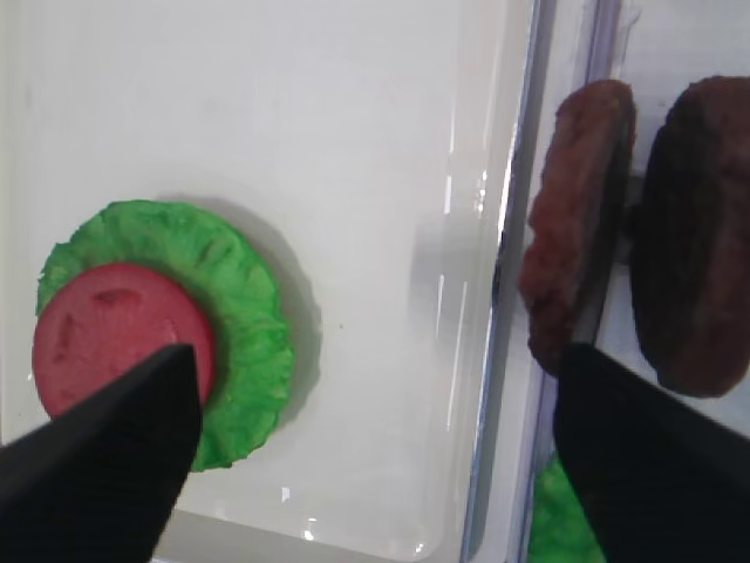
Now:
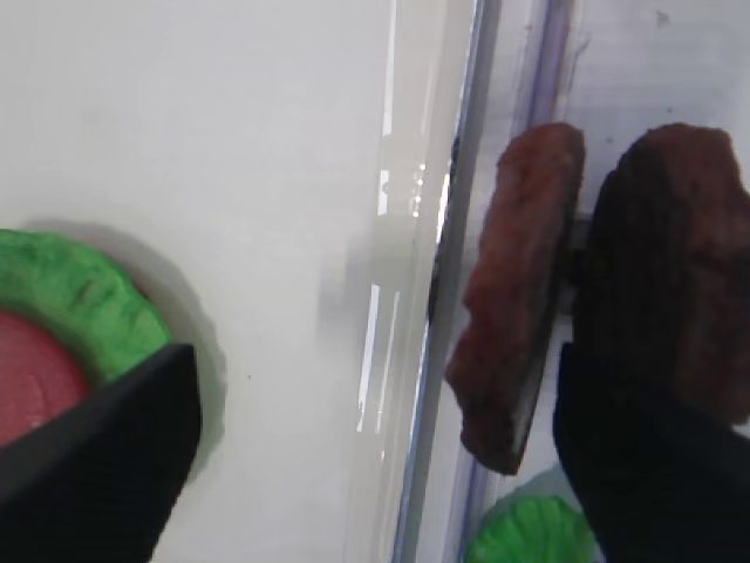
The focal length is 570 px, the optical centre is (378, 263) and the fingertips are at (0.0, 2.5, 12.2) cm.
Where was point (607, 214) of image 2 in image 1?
[657, 164]
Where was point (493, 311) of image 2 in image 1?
[553, 225]
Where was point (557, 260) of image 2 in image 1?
[608, 190]
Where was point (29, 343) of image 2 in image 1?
[165, 292]
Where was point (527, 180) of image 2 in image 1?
[581, 120]
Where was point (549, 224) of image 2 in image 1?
[599, 154]
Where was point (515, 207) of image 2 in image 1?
[570, 143]
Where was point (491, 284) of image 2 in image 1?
[551, 205]
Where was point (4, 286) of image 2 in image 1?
[142, 248]
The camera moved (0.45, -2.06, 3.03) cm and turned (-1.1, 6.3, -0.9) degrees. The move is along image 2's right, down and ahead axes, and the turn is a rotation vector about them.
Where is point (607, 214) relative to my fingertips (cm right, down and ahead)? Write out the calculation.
In image 1: (657, 164)
Lens distortion: small
Corrected for the turn = (657, 164) rotated by (1.1, -6.3, 0.9) degrees = (585, 161)
Shift in y = 161 - 214 = -53 px
Pixels from centre = 161 - 263 = -102 px
Depth = (focal length * move down - pixels from centre * move ahead) / shift = (570 * (-2.06) - (-102) * 3.03) / (-53) = (-1174.2 - (-309.06)) / (-53) = -865.14 / (-53) = 16.3 cm
Right of the camera = (x - centre x) * depth / focal length = (607 - 378) * 16.3 / 570 = 6.5 cm
Down from the camera = (y - centre y) * depth / focal length = (214 - 263) * 16.3 / 570 = -1.4 cm
From the fingertips = (right, down, depth) - fingertips = (6.5, -1.4, 16.3) - (0.0, 2.5, 12.2) = (6.5, -3.9, 4.1) cm
Between the fingers? no
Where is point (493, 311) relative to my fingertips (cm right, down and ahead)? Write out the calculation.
In image 1: (553, 225)
Lens distortion: small
Corrected for the turn = (553, 225) rotated by (1.1, -6.3, 0.9) degrees = (487, 217)
Shift in y = 217 - 311 = -94 px
Pixels from centre = 217 - 263 = -46 px
Depth = (focal length * move down - pixels from centre * move ahead) / shift = (570 * (-2.06) - (-46) * 3.03) / (-94) = (-1174.2 - (-139.38)) / (-94) = -1034.82 / (-94) = 11.0 cm
Right of the camera = (x - centre x) * depth / focal length = (493 - 378) * 11.0 / 570 = 2.2 cm
Down from the camera = (y - centre y) * depth / focal length = (311 - 263) * 11.0 / 570 = 0.9 cm
From the fingertips = (right, down, depth) - fingertips = (2.2, 0.9, 11.0) - (0.0, 2.5, 12.2) = (2.2, -1.6, -1.2) cm
Between the fingers? no
